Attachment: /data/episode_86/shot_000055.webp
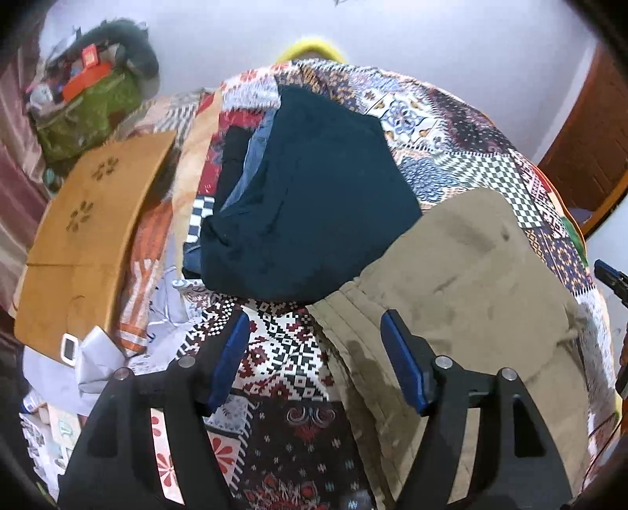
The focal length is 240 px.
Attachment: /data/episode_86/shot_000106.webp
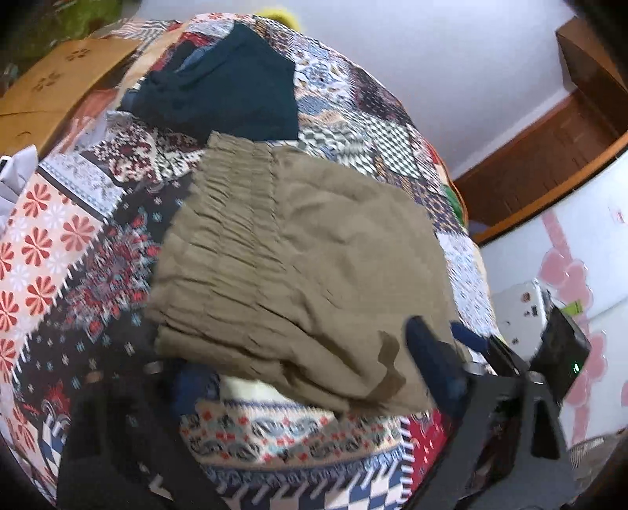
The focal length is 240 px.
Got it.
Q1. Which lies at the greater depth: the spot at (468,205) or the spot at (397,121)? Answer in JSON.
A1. {"estimate": "spot at (468,205)"}

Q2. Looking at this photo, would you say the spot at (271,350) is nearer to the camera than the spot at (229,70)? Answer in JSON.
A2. {"estimate": true}

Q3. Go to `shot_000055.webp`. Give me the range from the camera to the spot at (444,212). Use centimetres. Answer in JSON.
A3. {"estimate_cm": 23.6}

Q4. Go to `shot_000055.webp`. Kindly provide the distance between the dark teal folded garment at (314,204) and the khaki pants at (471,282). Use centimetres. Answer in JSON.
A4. {"estimate_cm": 17.7}

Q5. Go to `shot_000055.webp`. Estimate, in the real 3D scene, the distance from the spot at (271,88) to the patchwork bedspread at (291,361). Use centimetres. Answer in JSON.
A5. {"estimate_cm": 47.9}

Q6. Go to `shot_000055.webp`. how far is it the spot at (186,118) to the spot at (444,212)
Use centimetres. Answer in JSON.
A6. {"estimate_cm": 66.2}

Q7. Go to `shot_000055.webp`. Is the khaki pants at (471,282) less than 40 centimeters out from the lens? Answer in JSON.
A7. {"estimate": true}

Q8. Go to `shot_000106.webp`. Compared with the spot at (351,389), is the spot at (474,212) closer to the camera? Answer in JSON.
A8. {"estimate": false}

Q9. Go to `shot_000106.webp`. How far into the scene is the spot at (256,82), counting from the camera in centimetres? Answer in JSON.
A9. {"estimate_cm": 33.5}

